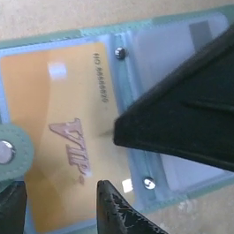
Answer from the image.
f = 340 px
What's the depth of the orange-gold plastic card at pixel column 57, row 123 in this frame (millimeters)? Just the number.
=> 172
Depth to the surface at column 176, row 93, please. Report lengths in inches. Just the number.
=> 5.7
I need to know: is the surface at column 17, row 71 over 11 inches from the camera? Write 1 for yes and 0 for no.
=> 0
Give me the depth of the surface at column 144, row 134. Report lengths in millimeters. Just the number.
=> 153
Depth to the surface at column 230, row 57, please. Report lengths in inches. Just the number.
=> 5.3
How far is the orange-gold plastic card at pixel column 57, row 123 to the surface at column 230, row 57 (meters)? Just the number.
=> 0.085
